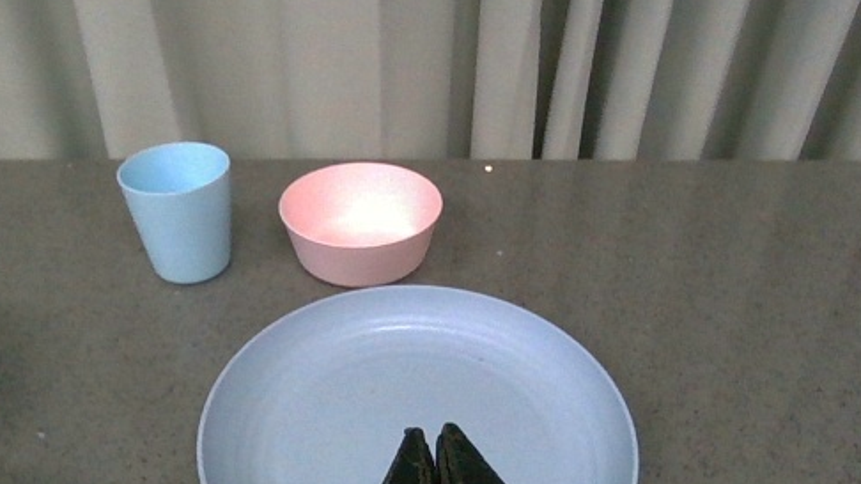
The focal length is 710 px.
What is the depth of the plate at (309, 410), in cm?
36.3
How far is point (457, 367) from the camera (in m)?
0.429
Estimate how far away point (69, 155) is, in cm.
69.3
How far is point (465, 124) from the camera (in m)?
0.682
